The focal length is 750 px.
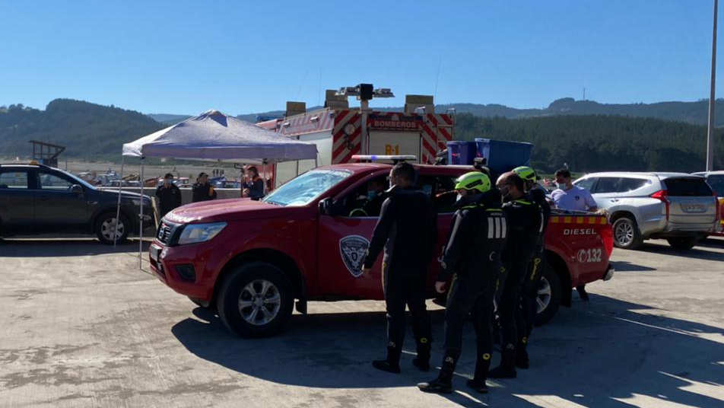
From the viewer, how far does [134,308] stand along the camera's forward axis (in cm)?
856

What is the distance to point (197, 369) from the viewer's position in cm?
627

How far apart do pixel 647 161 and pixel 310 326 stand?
3208 cm

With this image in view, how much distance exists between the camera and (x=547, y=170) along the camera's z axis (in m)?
30.3

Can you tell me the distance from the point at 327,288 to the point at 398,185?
1.73 metres

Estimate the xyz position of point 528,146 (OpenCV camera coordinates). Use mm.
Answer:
(2210, -760, 9938)

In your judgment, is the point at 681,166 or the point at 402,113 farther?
the point at 681,166

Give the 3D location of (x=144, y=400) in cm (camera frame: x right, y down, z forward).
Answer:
(-157, 143, 544)

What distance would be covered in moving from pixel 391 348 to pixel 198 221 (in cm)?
228

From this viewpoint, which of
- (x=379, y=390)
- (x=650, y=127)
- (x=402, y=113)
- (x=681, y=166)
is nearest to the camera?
(x=379, y=390)

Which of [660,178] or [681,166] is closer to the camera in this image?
[660,178]

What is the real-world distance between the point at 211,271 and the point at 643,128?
73.5 meters

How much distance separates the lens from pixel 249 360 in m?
6.55

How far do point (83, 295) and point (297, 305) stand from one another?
3379 millimetres

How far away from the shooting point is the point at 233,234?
7133mm

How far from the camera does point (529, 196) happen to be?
6.57 m

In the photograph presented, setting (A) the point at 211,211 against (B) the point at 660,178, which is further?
(B) the point at 660,178

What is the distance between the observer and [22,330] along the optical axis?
24.3 ft

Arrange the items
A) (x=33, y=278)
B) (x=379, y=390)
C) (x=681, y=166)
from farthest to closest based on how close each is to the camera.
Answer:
(x=681, y=166) → (x=33, y=278) → (x=379, y=390)

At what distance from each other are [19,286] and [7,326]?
8.15 feet

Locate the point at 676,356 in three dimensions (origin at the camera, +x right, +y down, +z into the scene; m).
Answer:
(3.01, 1.46, 7.18)

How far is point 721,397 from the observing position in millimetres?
5980

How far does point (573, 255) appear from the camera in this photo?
8.41 m
